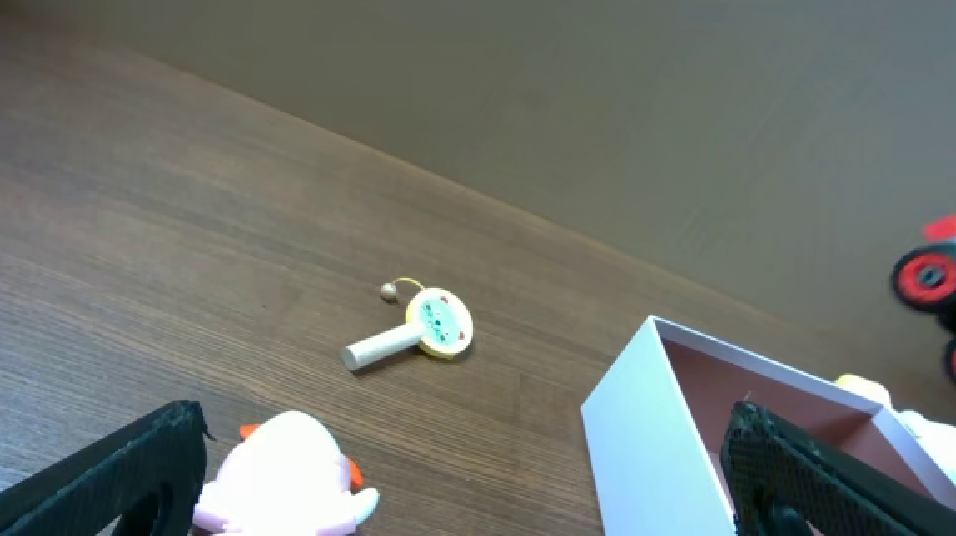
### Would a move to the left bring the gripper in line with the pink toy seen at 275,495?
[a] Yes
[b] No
a

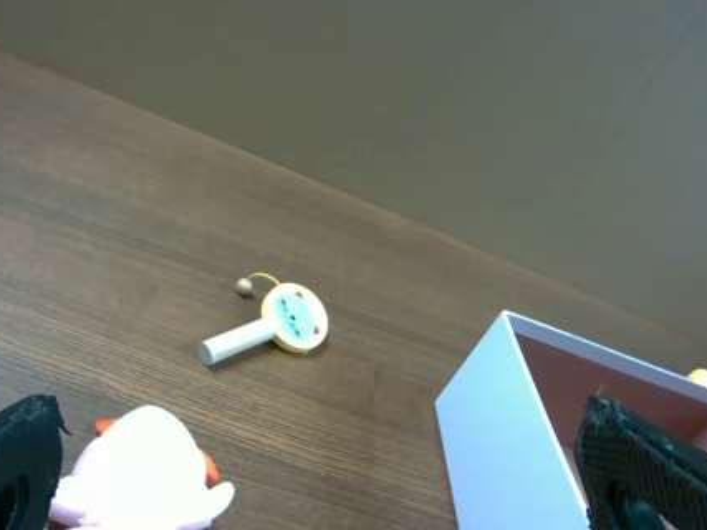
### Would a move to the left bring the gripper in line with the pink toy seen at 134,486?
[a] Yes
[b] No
a

